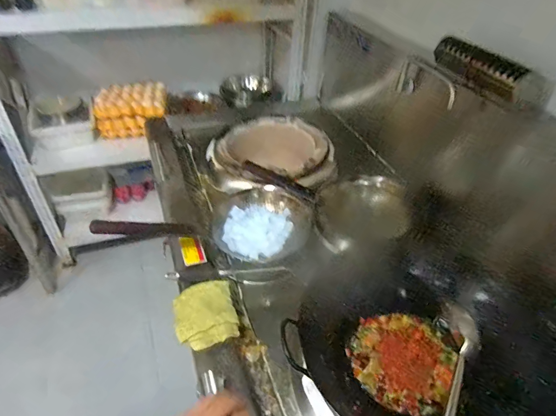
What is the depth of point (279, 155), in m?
1.18
